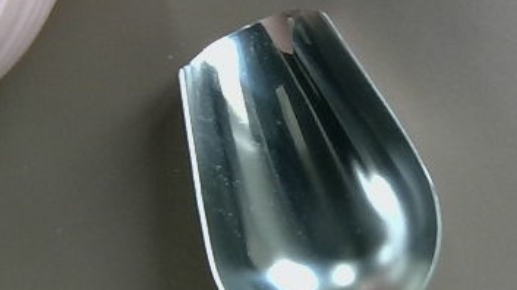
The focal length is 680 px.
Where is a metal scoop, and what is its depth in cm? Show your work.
Pixel: (320, 207)
Opposite edges: (218, 287), (438, 245)
Size in pixels = sqrt((438 - 218)^2 + (287 - 245)^2) = 224 px
Physical size ≈ 9.4 cm
Distance = focal length * physical size / size in pixels = 680 * 9.4 / 224 = 28.5 cm
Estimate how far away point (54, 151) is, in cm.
32.5
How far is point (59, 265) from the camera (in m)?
0.329
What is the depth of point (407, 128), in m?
0.311
